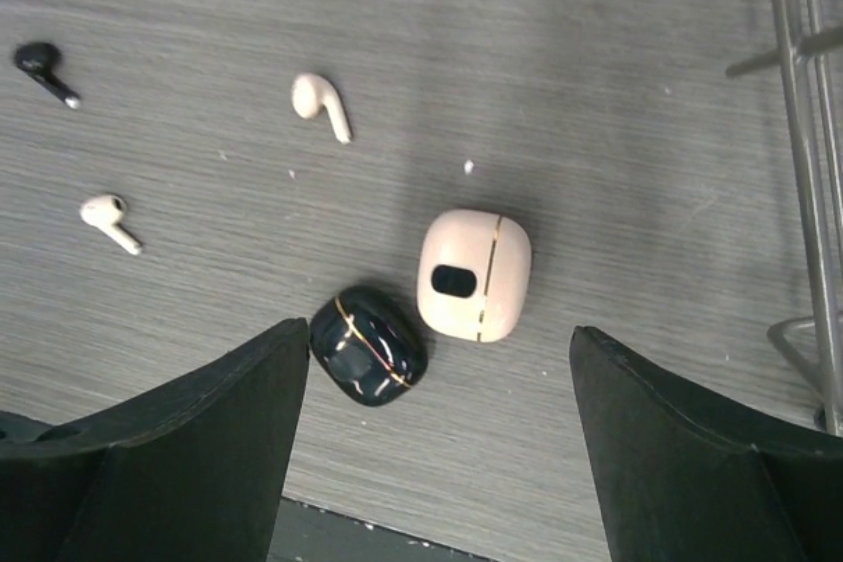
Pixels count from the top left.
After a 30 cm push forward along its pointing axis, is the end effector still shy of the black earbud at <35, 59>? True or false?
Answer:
false
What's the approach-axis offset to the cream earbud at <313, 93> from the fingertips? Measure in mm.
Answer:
Still 118 mm.
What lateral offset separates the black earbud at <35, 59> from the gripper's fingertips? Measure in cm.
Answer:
For the black earbud at <35, 59>: 18.6 cm left.
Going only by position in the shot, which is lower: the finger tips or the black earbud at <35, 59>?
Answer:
The finger tips are lower in the shot.
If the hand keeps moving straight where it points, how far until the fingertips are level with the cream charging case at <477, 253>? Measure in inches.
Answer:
Around 2.4 in to go.
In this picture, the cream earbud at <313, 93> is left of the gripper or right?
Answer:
left
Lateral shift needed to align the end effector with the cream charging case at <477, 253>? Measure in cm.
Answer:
1.4 cm right, more or less.
